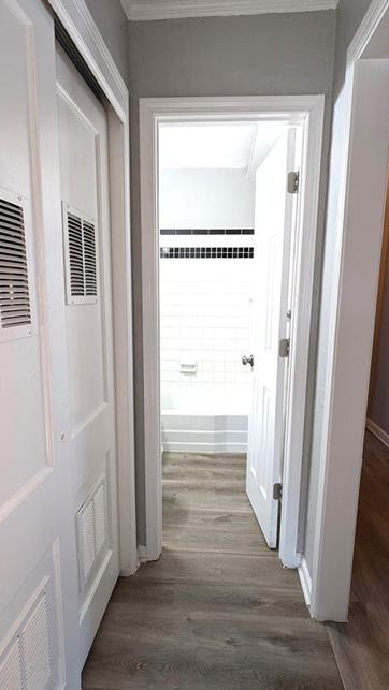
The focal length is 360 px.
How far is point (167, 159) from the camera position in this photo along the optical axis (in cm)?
315

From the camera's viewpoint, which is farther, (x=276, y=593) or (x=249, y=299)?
(x=249, y=299)

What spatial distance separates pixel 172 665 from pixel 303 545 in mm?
782

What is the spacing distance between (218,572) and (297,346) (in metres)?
1.15

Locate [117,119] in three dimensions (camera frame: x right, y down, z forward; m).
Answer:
(-0.30, -0.86, 1.44)

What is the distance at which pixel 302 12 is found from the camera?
1470 mm

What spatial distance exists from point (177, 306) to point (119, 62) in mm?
2298

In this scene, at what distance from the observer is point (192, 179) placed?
344cm

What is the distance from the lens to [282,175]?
175 cm

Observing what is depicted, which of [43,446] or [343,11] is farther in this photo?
[343,11]

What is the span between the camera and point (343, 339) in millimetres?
1336

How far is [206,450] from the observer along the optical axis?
10.1 feet

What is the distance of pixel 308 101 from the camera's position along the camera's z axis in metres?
1.49

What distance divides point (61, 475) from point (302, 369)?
1.10 metres

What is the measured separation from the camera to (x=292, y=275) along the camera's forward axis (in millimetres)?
1676

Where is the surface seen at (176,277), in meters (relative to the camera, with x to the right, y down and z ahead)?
(-0.17, -0.65, 3.58)

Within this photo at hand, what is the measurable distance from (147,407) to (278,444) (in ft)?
2.23

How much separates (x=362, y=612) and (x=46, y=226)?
6.20 ft

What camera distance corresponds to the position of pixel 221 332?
3618 millimetres

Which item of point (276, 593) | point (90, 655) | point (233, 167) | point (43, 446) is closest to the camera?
point (43, 446)

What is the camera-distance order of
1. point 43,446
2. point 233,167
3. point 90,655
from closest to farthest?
point 43,446, point 90,655, point 233,167

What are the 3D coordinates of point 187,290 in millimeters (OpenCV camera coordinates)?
(-70, -529, 3596)
